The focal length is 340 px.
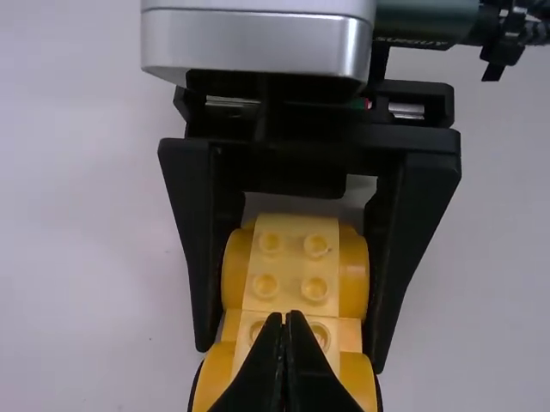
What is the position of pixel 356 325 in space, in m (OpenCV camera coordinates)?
(0.026, 0.040, 0.116)

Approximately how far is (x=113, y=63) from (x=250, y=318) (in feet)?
0.808

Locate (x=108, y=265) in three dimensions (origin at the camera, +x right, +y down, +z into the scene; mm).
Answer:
(-83, 27, 160)

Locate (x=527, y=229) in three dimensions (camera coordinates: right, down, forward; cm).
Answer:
(12.1, 1.0, 16.4)

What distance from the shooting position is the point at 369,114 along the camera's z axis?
0.109 meters

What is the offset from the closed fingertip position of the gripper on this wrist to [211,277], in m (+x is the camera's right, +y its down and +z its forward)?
(-0.026, -0.010, 0.026)

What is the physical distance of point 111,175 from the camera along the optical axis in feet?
0.634

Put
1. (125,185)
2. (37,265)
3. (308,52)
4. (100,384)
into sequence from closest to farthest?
(308,52), (100,384), (37,265), (125,185)

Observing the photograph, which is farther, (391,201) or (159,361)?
(159,361)

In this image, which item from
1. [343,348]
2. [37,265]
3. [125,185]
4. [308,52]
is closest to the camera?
[308,52]

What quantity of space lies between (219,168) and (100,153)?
0.400ft

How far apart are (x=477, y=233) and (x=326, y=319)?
0.333 ft

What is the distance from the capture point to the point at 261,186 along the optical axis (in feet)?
0.505

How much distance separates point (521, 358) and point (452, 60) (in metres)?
0.211

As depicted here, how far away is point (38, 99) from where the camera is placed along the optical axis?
238 mm

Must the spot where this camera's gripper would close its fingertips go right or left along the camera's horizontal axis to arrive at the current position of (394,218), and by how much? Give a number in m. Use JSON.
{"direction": "right", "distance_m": 0.036}

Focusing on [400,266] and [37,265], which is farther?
[37,265]

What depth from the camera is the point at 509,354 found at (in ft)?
0.433

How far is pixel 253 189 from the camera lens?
0.155m

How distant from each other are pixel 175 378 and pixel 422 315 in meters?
0.104

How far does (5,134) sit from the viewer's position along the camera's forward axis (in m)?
0.217

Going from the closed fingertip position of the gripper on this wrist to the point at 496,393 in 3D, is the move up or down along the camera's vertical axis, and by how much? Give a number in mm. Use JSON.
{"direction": "down", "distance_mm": 35}

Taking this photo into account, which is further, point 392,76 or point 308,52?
point 392,76

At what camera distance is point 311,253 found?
0.118 m

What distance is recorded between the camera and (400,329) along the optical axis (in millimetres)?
139

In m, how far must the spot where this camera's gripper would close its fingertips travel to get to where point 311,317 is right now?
0.017

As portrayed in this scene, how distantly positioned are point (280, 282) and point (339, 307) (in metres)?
0.022
